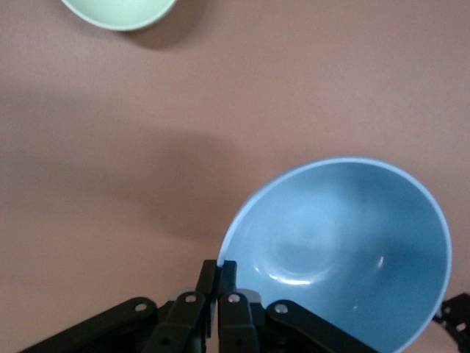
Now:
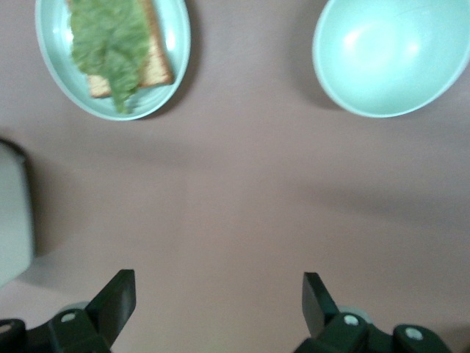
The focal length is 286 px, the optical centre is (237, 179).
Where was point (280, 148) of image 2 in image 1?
[49, 81]
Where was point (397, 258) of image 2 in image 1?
[186, 204]
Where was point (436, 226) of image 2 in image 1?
[216, 167]
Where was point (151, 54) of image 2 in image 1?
out of view
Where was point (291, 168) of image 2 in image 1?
[64, 104]
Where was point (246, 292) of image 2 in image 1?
[33, 259]
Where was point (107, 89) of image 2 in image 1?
out of view
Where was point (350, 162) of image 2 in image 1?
[125, 98]
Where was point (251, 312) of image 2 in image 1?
[43, 284]
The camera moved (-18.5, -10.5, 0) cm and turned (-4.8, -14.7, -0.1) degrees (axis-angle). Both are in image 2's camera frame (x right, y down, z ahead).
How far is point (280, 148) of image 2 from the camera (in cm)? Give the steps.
In image 1: (49, 81)
Lens distortion: small
With the camera's turn undone = (49, 81) rotated by (4.8, 14.7, 0.1) degrees = (137, 67)
Shift in x = 137 − 280 = -143 px
Pixels from centre = 137 − 237 = -100 px
Depth = (focal length × move right − pixels from centre × move ahead) ÷ shift = (286 × (-18.5) − (-100) × 0) ÷ (-143) = (-5291 − 0) ÷ (-143) = -5291 ÷ (-143) = 37.0 cm
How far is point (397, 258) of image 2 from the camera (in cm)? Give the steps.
In image 1: (186, 204)
Lens distortion: small
With the camera's turn undone = (186, 204) rotated by (4.8, 14.7, 0.1) degrees = (260, 180)
Shift in x = 260 − 397 = -137 px
Pixels from centre = 260 − 237 = 23 px
Depth = (focal length × move right − pixels from centre × move ahead) ÷ shift = (286 × (-18.5) − 23 × 0) ÷ (-137) = (-5291 − 0) ÷ (-137) = -5291 ÷ (-137) = 38.6 cm
